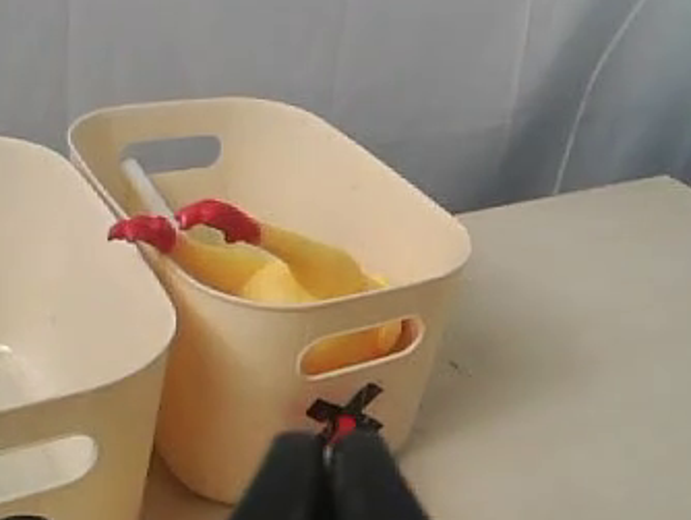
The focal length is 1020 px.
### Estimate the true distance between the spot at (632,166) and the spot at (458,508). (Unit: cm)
around 68.9 centimetres

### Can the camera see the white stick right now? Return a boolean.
true

